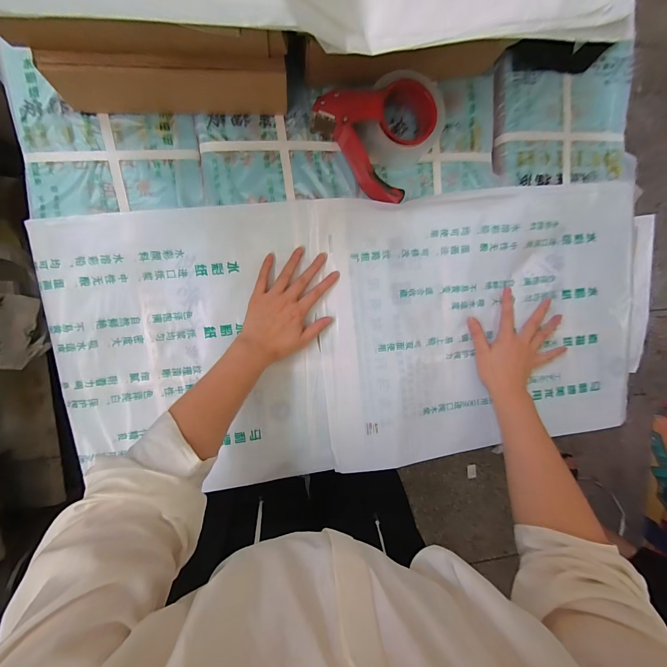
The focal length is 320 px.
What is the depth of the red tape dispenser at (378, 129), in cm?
43.4
